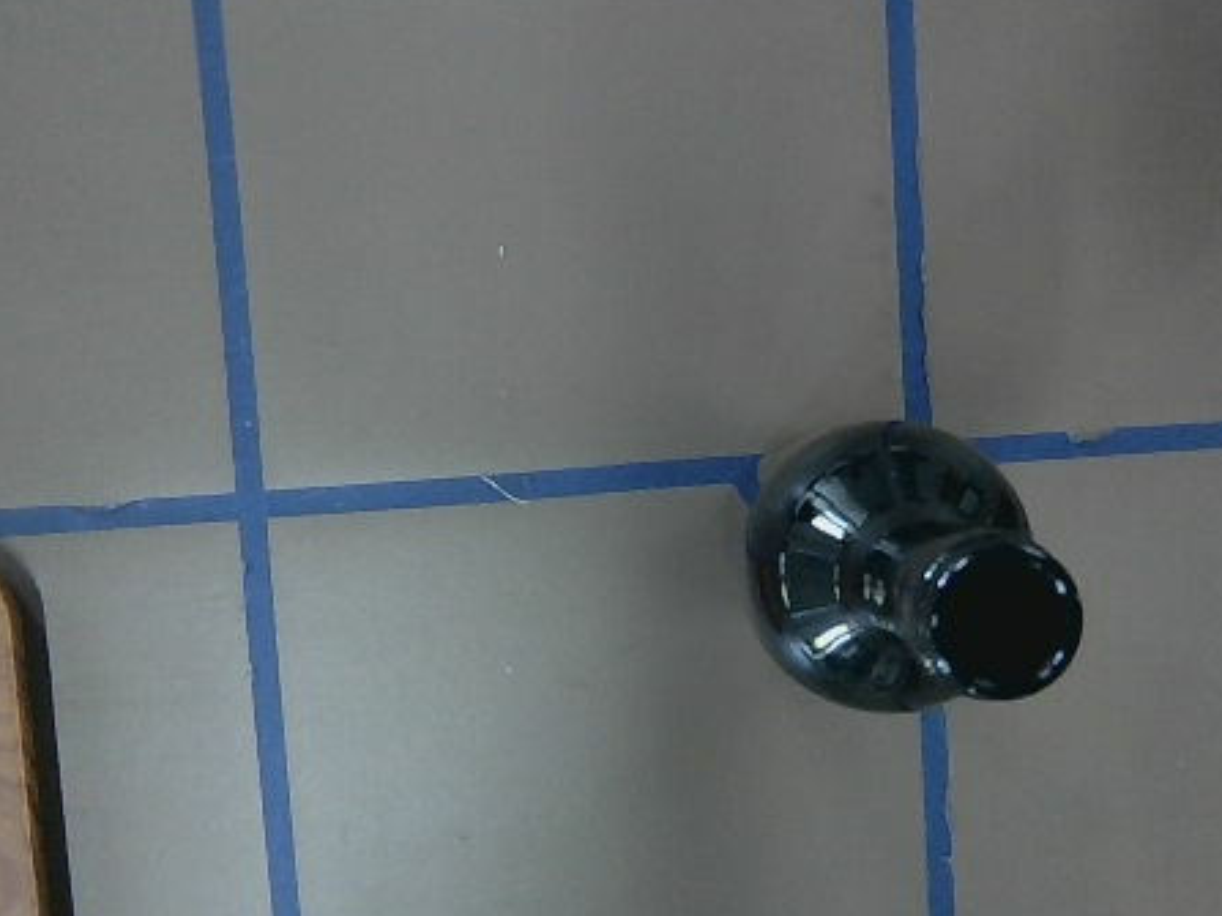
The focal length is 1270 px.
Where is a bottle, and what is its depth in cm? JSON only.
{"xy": [906, 591], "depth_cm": 22.9}
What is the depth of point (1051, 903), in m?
0.476
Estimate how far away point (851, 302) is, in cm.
45.8
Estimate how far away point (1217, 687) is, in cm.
47.2
